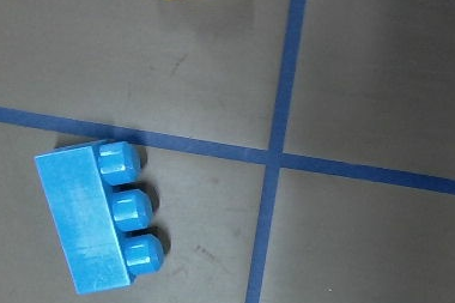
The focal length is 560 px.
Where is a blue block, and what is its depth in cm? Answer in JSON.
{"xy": [102, 218], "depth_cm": 35.5}
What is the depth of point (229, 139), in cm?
37.3
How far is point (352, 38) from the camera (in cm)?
35.3
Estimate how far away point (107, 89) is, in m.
0.363
